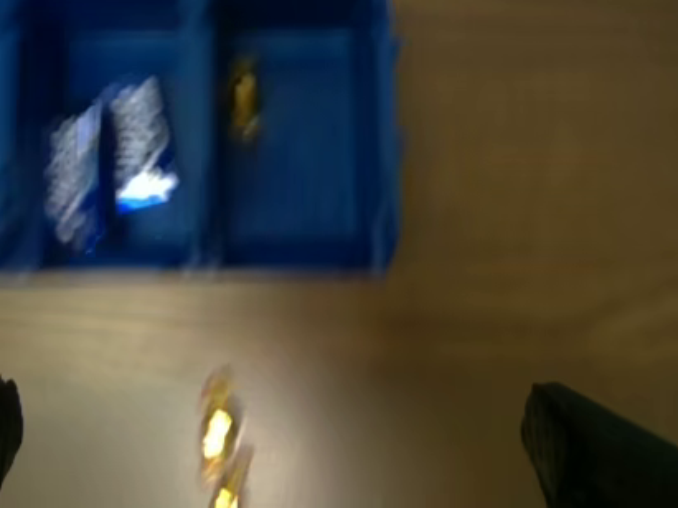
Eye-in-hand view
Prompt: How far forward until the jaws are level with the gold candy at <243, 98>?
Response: Roughly 10.4in.

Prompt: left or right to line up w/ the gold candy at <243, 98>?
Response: Left, no doubt.

